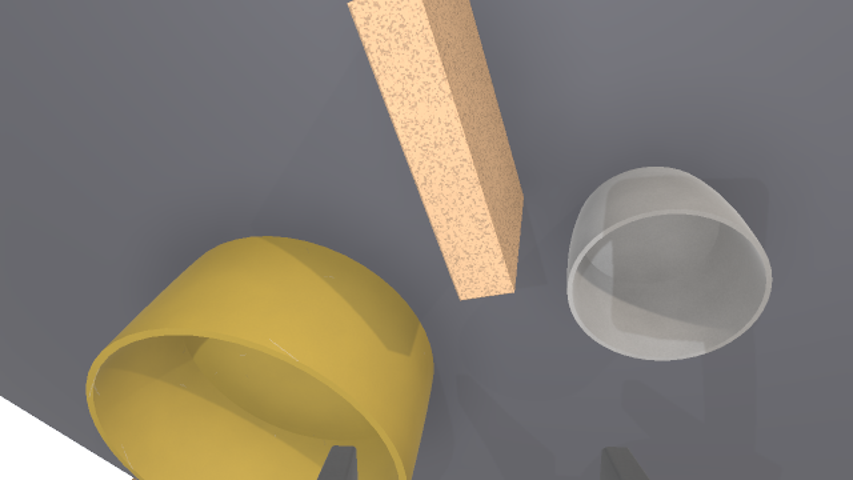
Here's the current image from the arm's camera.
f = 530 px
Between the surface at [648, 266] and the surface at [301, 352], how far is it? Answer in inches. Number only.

6.0

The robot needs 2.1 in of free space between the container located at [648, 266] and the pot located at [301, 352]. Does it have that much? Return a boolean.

true

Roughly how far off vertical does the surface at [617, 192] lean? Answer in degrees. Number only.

6

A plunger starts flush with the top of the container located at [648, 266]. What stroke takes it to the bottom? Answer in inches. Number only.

1.6

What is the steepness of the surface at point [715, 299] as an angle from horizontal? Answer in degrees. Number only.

84

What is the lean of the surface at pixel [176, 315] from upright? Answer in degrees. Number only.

0

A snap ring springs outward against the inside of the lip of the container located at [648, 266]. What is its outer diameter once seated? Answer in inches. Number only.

2.5

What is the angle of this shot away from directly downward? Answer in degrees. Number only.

34

